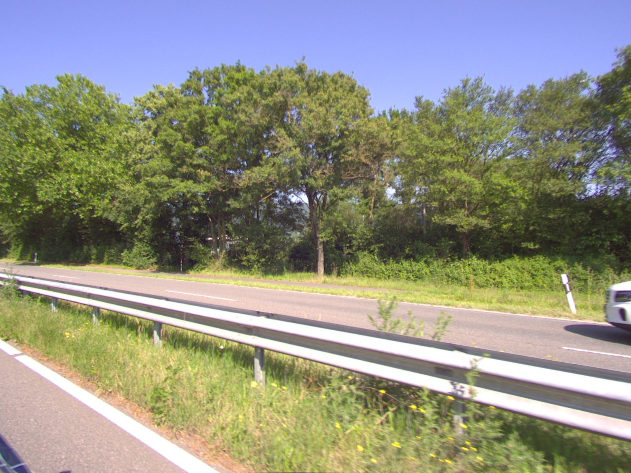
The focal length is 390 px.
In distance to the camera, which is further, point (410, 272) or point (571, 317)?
point (410, 272)

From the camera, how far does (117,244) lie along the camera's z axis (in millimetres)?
35890

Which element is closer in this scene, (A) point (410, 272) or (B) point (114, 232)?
(A) point (410, 272)

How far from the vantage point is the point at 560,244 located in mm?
22064

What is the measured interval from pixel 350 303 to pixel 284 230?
37.1ft

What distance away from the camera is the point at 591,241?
20.4m

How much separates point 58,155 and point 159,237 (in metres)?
11.2

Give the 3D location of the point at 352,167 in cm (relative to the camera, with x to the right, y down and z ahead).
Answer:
(197, -363, 2140)

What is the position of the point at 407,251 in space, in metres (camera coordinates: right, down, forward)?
(5.96, 0.94, 25.90)

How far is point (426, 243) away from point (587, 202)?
980 centimetres

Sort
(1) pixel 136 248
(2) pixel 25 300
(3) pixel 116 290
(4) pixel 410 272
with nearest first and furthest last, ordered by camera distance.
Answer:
(2) pixel 25 300 < (3) pixel 116 290 < (4) pixel 410 272 < (1) pixel 136 248

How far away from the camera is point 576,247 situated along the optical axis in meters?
20.9

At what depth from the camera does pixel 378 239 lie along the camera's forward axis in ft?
94.3

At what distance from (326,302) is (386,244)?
1570 centimetres

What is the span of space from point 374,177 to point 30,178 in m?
26.6

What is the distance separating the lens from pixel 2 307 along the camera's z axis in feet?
25.3

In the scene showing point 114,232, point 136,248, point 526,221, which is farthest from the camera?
point 114,232

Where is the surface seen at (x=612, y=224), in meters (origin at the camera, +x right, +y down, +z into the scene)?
(14.85, -0.57, 20.41)

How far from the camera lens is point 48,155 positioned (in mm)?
31465

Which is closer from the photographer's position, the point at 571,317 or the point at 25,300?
the point at 25,300

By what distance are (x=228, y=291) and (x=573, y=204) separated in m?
18.4

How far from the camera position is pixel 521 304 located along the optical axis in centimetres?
1218

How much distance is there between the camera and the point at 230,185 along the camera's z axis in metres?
23.4
